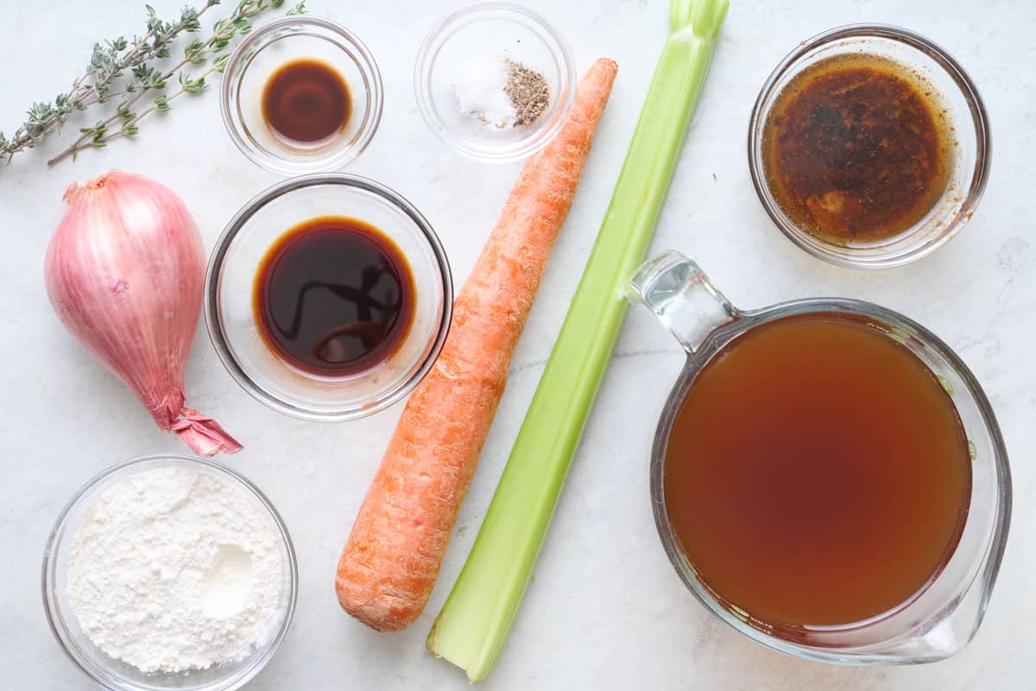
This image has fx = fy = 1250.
The estimated depth of the carrot near 463,386 from the camera is 42.1 centimeters.
The estimated depth of the glass measuring cup near 989,476 from the camera is 37.2 centimeters.
The estimated depth of the small glass bowl near 240,287 from the camera is 41.4 centimeters.
The estimated depth of the spot at 751,379 from the camera is 36.8 centimeters.
